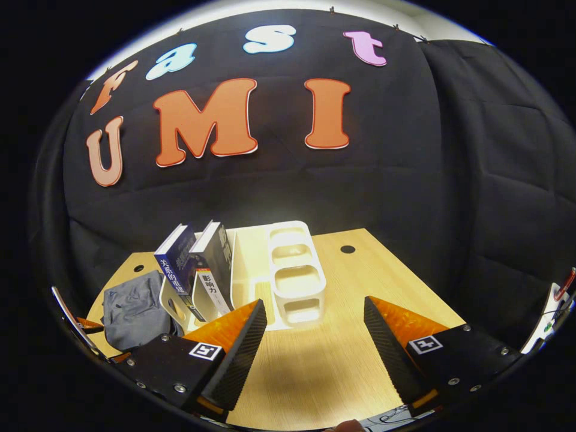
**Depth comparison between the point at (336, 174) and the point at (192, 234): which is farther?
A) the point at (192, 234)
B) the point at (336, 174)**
B) the point at (336, 174)

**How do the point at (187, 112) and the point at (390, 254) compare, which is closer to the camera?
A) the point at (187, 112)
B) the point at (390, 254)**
A) the point at (187, 112)

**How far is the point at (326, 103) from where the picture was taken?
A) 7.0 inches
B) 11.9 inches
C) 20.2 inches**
C) 20.2 inches

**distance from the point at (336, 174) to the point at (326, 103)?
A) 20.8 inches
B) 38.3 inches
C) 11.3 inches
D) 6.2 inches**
C) 11.3 inches

